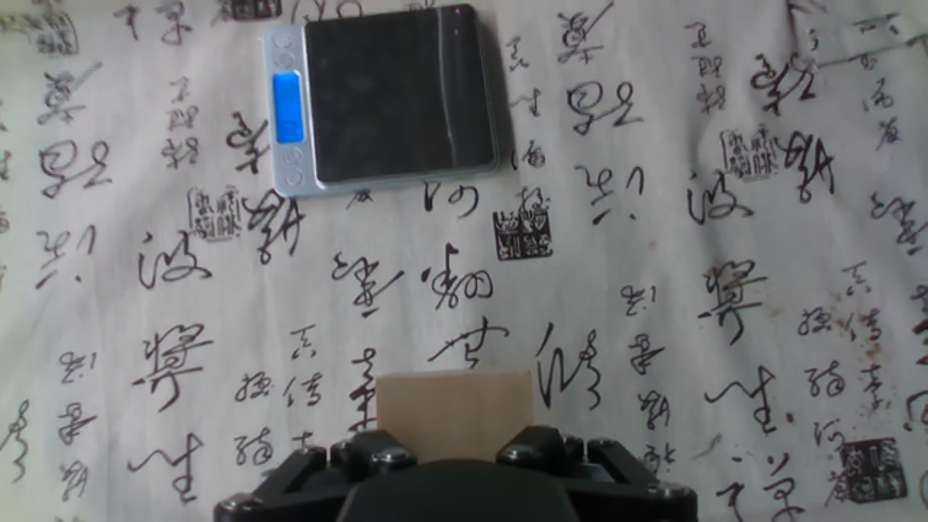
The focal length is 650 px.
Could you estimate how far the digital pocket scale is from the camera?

362 millimetres

